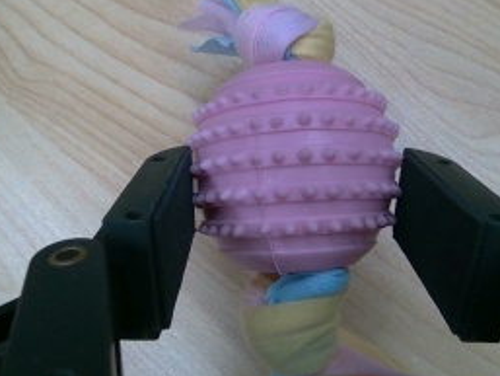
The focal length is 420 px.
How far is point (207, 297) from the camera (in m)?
0.146
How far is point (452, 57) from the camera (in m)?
0.164
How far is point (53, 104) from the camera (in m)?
0.163
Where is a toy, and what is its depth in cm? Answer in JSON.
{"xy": [298, 158], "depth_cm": 8.8}
